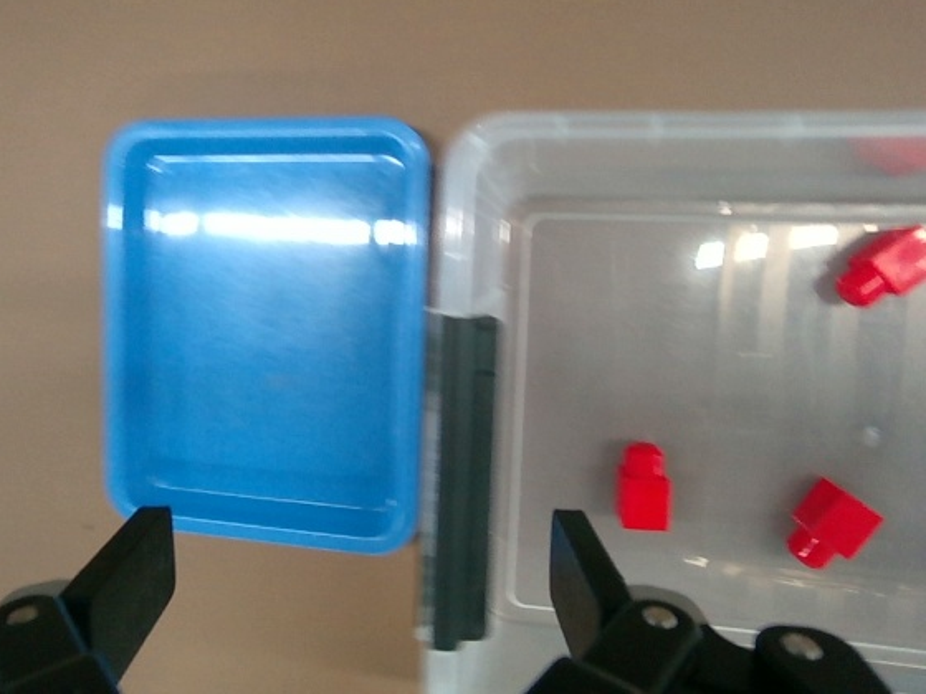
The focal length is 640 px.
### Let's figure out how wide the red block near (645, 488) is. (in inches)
I'd say 1.3 in.

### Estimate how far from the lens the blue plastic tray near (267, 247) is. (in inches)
Around 20.5 in.

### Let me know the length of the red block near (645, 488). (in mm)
About 59 mm, I think.

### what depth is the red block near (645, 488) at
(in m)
That's 0.444 m.

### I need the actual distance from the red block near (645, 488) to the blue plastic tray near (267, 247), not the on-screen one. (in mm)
Roughly 338 mm in a straight line.

